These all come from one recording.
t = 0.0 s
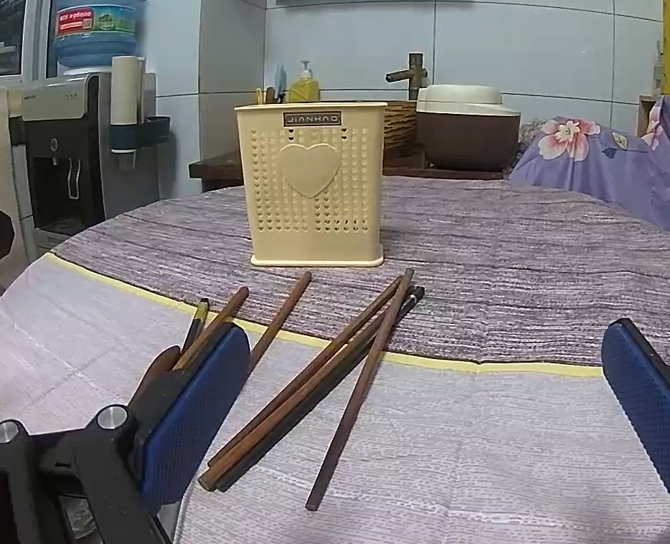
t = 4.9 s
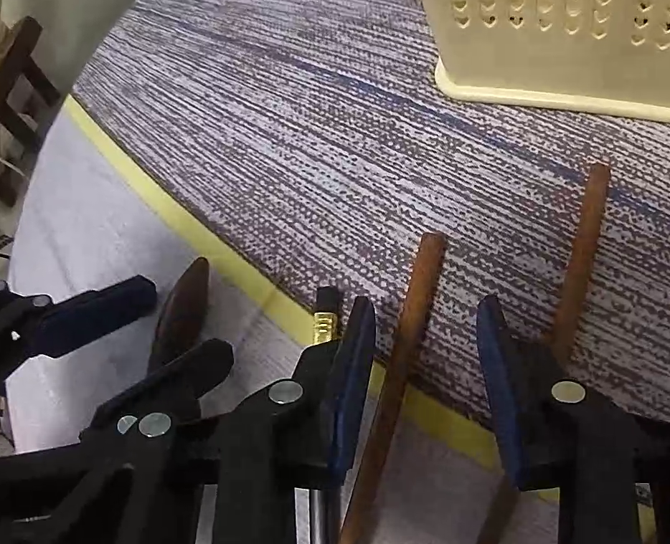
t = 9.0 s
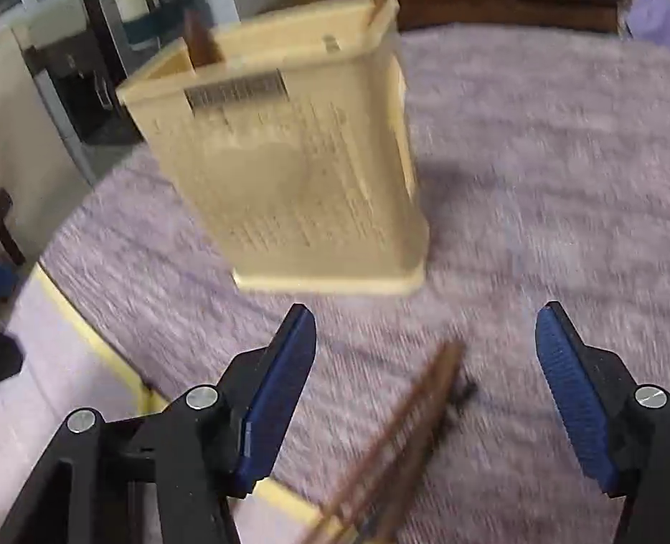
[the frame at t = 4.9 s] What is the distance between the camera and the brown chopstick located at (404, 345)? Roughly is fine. 13 centimeters
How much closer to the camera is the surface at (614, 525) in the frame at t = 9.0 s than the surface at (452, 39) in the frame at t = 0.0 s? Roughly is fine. 106 centimeters
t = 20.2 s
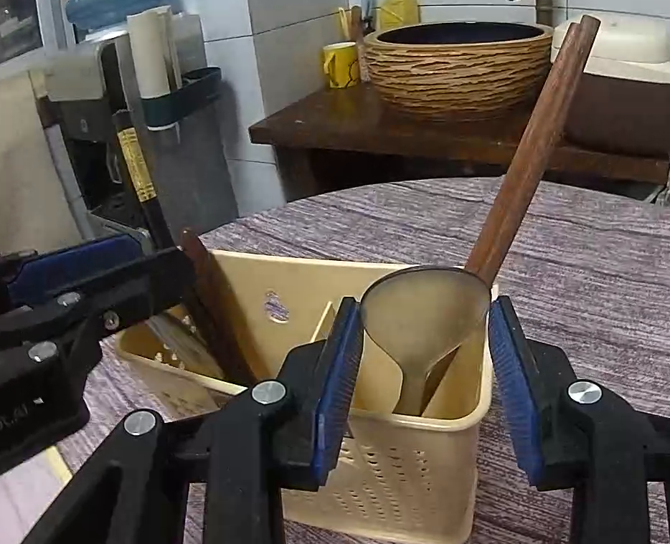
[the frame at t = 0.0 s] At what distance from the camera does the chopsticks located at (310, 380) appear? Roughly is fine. 26 centimeters
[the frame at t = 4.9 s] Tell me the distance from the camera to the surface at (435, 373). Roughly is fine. 13 centimeters
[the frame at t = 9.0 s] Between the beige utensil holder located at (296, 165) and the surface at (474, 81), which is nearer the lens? the beige utensil holder located at (296, 165)
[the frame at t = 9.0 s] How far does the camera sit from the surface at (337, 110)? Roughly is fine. 17 centimeters
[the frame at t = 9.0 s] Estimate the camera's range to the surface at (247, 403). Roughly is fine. 8 centimeters
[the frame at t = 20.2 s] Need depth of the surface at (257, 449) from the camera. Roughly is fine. 7 centimeters
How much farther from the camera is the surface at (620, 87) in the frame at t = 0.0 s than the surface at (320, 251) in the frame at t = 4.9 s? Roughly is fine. 93 centimeters
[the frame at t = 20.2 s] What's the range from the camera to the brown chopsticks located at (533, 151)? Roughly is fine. 13 centimeters
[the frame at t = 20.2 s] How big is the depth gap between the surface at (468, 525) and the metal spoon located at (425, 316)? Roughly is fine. 8 centimeters
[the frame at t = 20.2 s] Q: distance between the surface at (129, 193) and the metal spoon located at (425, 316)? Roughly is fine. 94 centimeters
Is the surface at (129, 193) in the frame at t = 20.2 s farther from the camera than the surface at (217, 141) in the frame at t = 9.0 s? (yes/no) yes
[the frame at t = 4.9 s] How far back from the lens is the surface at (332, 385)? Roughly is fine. 9 centimeters
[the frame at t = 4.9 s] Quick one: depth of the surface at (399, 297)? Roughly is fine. 14 centimeters
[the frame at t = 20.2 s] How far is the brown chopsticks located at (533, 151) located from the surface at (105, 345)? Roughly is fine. 41 centimeters
